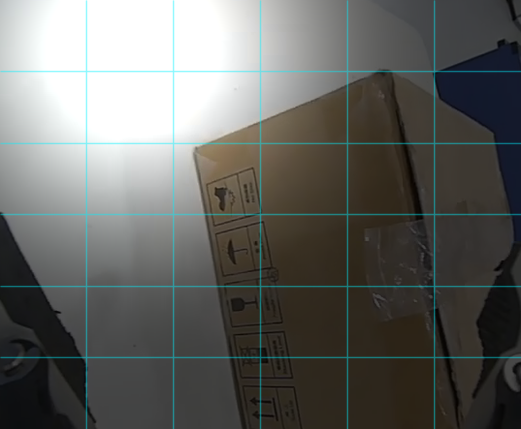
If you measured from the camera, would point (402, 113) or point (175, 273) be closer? Point (402, 113)
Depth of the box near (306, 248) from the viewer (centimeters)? Around 29.9 centimeters
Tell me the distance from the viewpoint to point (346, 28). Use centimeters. Around 65.9 centimeters
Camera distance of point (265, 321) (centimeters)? Around 32.1 centimeters
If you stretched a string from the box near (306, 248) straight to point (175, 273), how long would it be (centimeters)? Around 9.2 centimeters
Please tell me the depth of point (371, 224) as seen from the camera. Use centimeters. Around 27.3 centimeters
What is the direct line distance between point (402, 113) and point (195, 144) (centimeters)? Around 16.4 centimeters
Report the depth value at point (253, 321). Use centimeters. Around 32.8 centimeters
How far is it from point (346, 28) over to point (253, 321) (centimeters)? Around 49.2 centimeters
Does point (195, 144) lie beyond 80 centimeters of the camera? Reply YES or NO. NO
